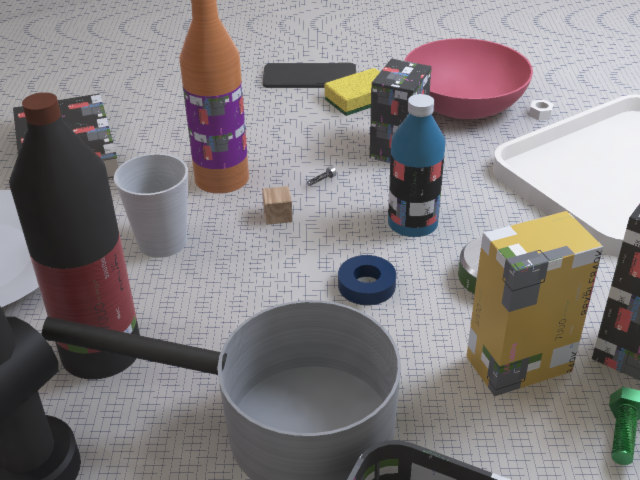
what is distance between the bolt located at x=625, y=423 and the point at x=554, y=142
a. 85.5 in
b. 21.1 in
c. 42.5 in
b
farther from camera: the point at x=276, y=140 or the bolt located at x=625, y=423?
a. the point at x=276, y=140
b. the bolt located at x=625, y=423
a
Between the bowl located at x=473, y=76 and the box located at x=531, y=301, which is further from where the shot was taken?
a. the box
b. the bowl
b
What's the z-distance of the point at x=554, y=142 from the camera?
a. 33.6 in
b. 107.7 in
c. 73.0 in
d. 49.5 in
d
